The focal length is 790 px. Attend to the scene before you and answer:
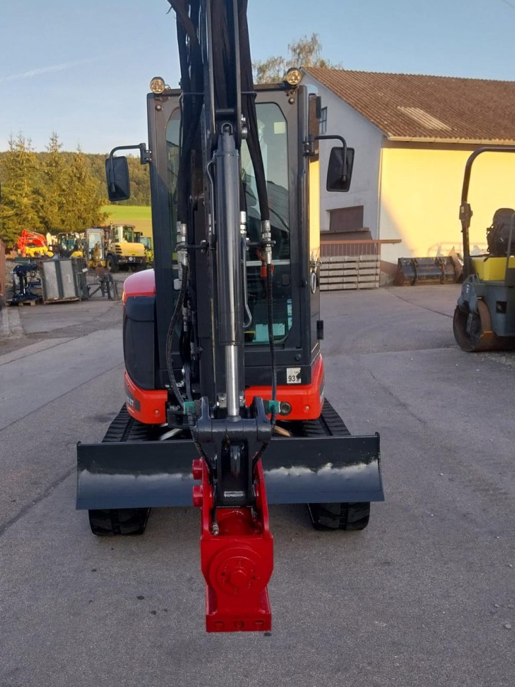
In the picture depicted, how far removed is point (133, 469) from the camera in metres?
4.56

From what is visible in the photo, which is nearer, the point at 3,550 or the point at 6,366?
the point at 3,550

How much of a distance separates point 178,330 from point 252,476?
209cm

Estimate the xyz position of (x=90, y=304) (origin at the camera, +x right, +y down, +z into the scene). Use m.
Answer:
(-5.27, -1.24, 24.55)

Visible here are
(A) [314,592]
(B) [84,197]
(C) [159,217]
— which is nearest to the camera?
(A) [314,592]

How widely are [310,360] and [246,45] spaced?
2.05 metres

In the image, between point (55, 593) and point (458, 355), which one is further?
point (458, 355)

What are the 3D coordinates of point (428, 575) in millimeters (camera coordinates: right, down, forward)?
(914, 1249, 4288)

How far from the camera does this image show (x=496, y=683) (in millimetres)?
3260

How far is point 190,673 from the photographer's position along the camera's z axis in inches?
131

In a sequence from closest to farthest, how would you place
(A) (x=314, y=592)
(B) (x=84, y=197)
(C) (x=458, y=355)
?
(A) (x=314, y=592) < (C) (x=458, y=355) < (B) (x=84, y=197)

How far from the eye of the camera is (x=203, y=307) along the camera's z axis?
4514mm

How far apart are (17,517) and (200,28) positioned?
334 centimetres

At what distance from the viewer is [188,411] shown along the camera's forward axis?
180 inches

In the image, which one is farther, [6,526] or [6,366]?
[6,366]

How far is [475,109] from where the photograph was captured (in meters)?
30.1

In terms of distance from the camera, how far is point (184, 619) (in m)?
3.81

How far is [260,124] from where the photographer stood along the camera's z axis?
4783 millimetres

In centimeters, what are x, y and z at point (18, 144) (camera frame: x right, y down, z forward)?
(-1492, -1240, 4826)

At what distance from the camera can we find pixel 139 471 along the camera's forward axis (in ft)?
15.0

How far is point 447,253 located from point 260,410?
25.1 meters

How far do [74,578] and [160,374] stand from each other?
1.41 metres

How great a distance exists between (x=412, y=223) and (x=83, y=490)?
23379mm
